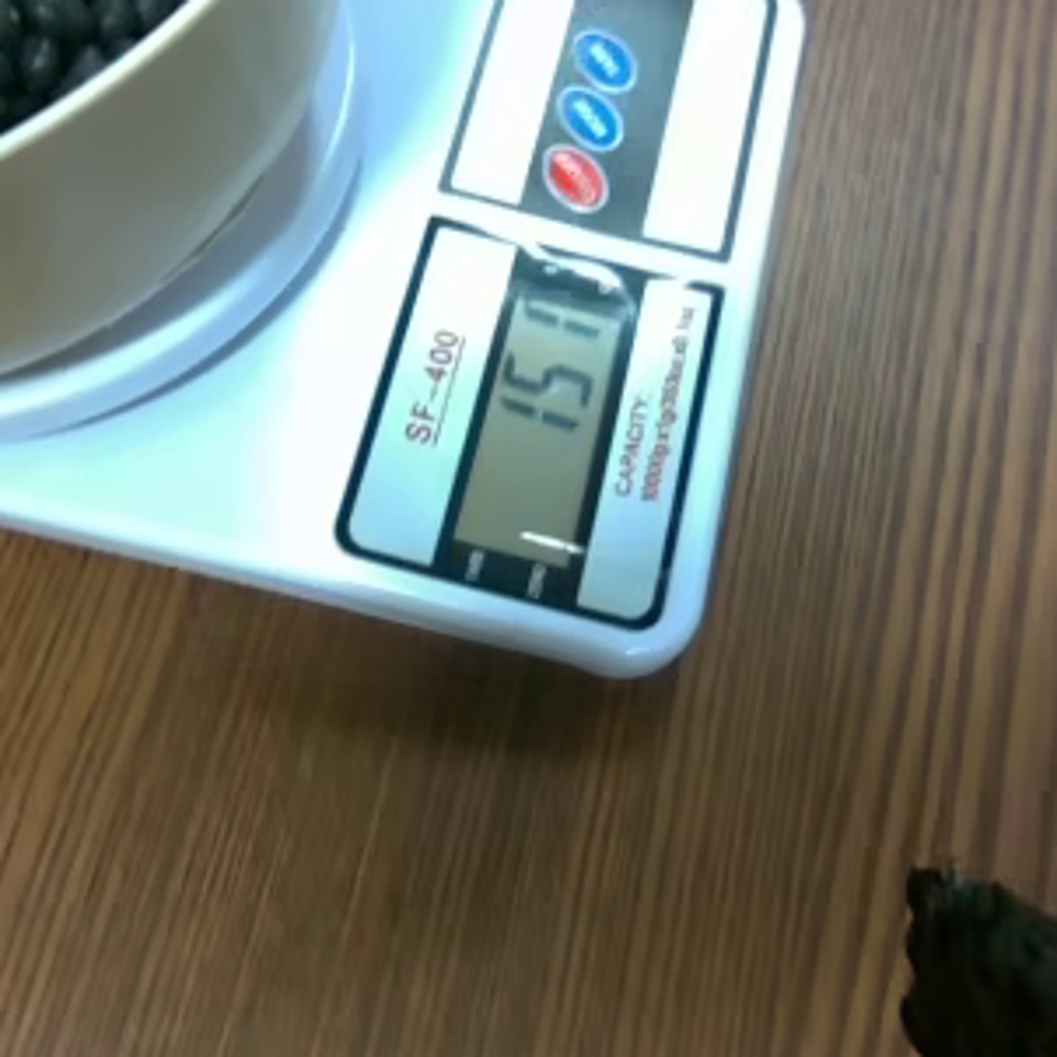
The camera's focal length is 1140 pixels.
**Question:** In this picture, how far from the camera is the display, in millimeters? Leave out the unit.
**Answer:** 199

**Question:** The display: how wide, in millimeters? Leave out the unit.
**Answer:** 20

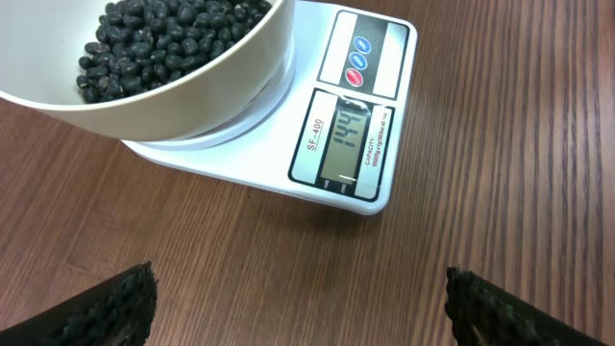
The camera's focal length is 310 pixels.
**Question:** In this picture, how far from the camera is the display, in millimeters? Leave out the unit.
**Answer:** 204

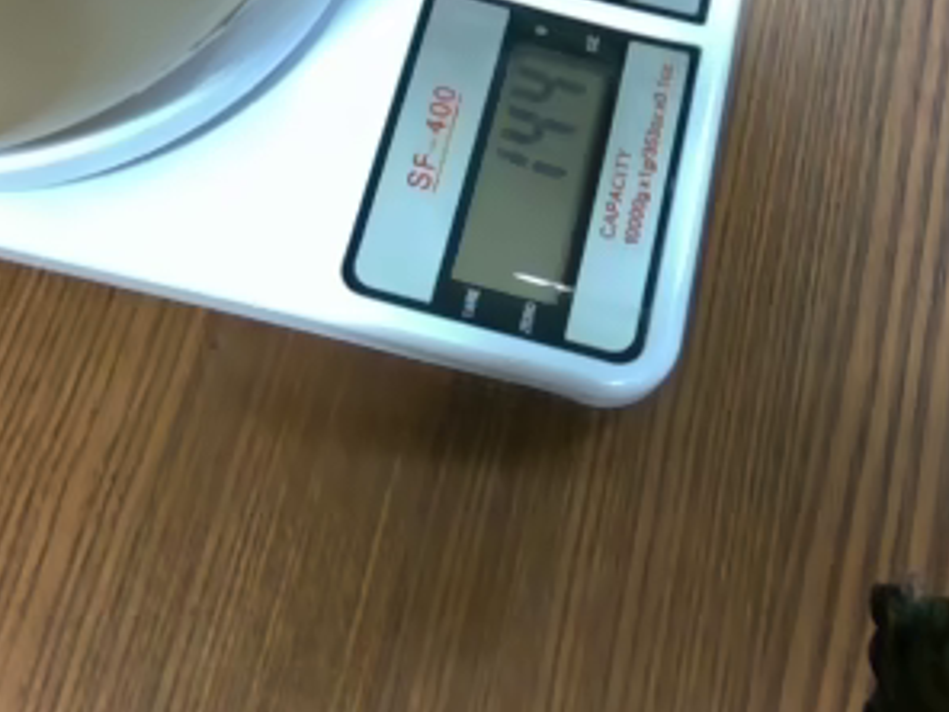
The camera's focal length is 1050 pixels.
**Question:** In this picture, how far from the camera is the small white square kitchen scale, in millimeters? Leave out the unit.
**Answer:** 197

